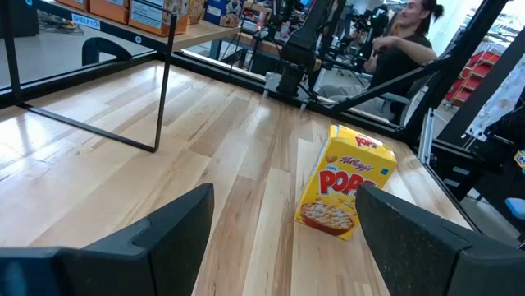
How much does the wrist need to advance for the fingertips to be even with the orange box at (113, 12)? 9.4 inches
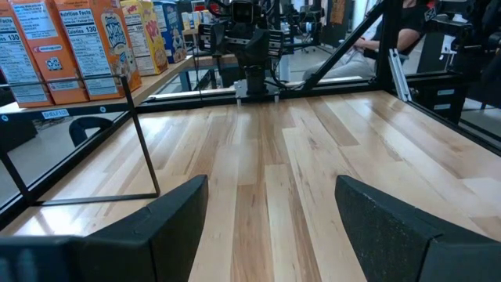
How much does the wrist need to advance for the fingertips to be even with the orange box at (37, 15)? 8.4 inches
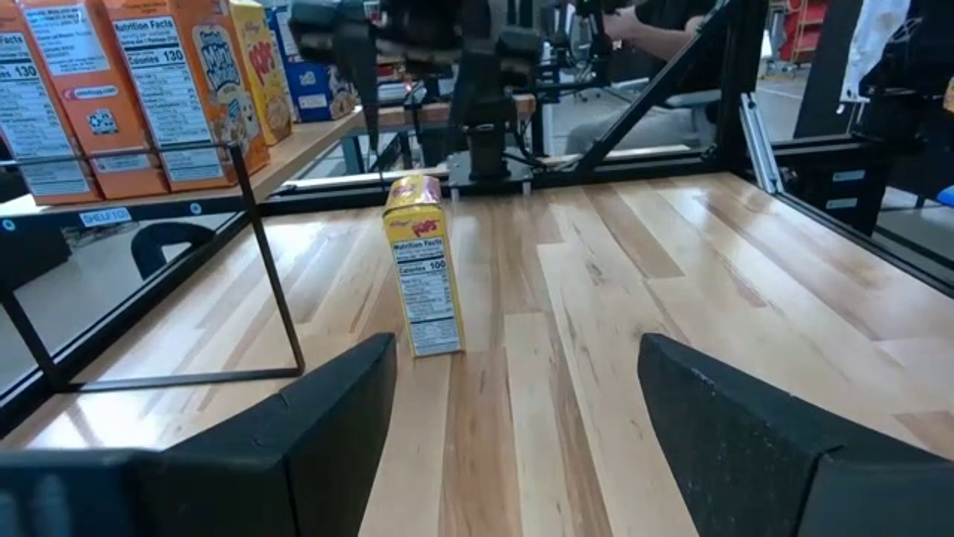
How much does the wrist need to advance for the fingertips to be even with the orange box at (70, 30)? 8.4 inches
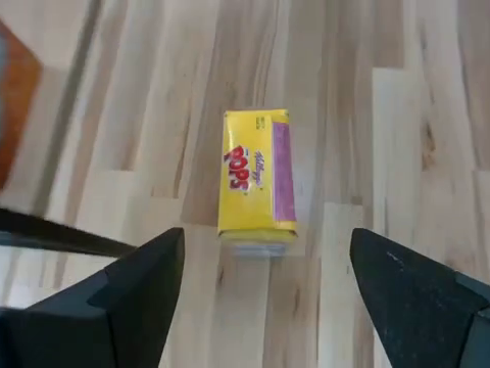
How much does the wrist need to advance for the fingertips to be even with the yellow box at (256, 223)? 2.2 inches
